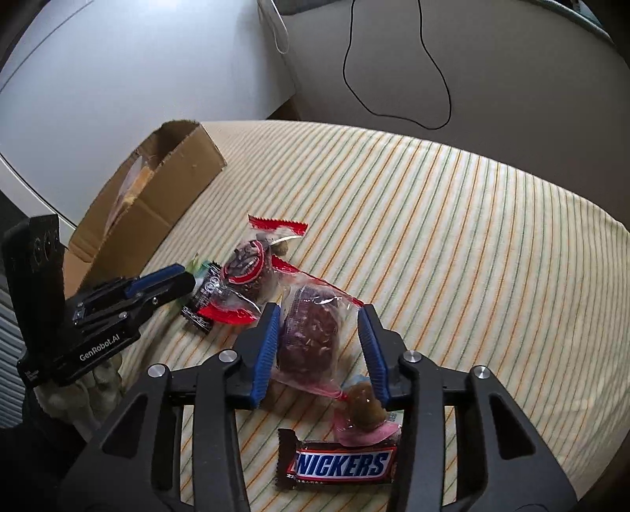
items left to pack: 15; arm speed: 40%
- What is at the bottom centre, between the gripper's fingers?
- It is a Snickers bar in its wrapper.
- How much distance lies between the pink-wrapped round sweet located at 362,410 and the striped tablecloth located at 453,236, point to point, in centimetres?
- 12.0 cm
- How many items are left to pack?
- There are 15 items left to pack.
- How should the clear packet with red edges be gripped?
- Close the fingers gently around its middle so the thin wrapper doesn't tear or the contents get crushed.
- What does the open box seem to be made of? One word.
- Cardboard
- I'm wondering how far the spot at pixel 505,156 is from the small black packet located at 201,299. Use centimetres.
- 60.3 cm
